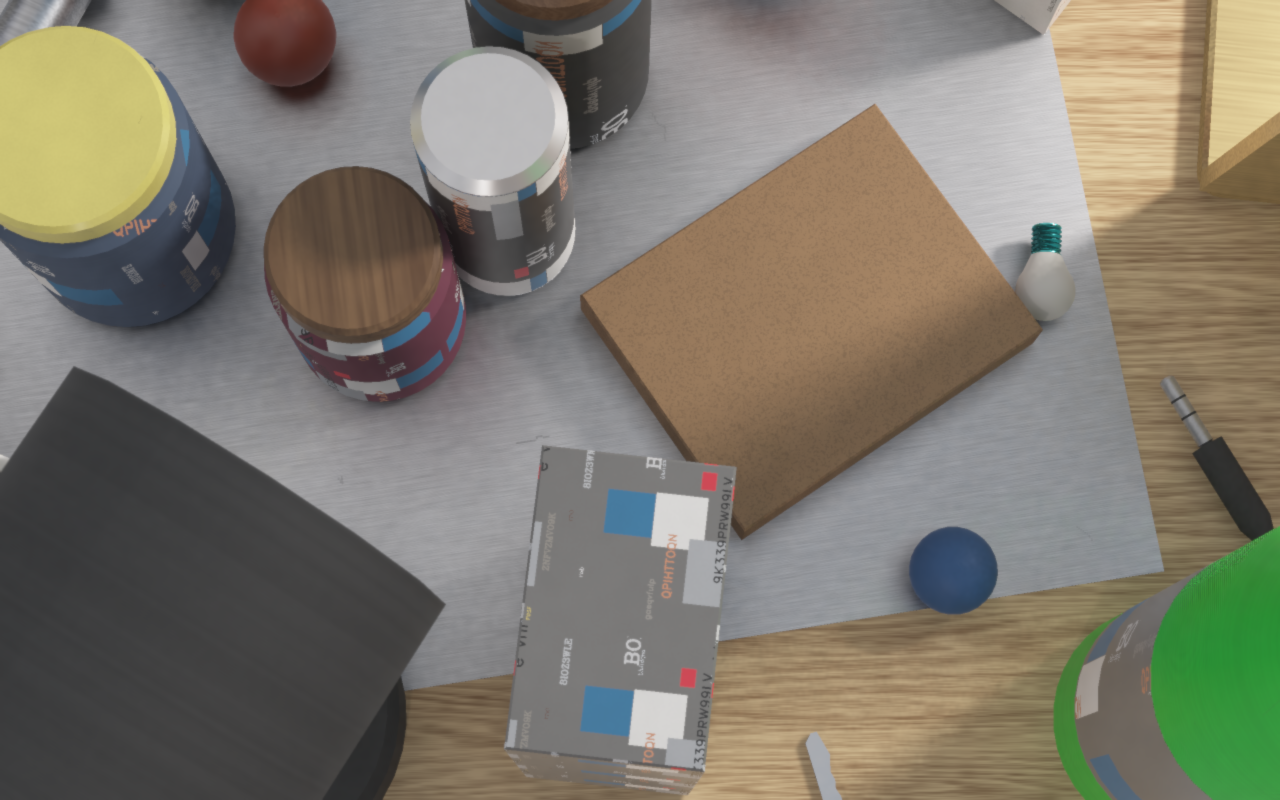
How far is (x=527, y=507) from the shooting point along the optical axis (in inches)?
33.04

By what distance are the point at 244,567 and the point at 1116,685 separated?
15.94 inches

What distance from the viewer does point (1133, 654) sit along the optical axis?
27.64 inches

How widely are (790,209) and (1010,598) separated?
17.1 centimetres

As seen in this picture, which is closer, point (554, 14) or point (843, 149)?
point (554, 14)

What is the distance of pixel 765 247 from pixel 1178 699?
0.269 metres

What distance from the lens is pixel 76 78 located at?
29.46 inches

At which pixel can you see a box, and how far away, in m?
(810, 317), 0.834 m

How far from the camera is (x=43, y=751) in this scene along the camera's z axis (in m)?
0.381

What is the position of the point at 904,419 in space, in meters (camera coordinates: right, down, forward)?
(0.100, 0.007, 0.825)

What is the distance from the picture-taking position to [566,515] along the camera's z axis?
0.671 metres

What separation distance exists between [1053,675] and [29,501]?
0.513 m

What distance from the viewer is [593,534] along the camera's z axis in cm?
67.0

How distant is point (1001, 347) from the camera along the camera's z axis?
832mm

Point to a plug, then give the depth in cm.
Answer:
(1221, 468), 83.3 cm

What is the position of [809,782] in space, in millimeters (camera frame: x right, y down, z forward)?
(63, 143, 818)

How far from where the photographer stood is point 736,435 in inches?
32.41

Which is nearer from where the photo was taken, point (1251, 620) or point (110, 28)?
point (1251, 620)

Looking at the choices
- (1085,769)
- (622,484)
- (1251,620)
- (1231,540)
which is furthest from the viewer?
(1231,540)
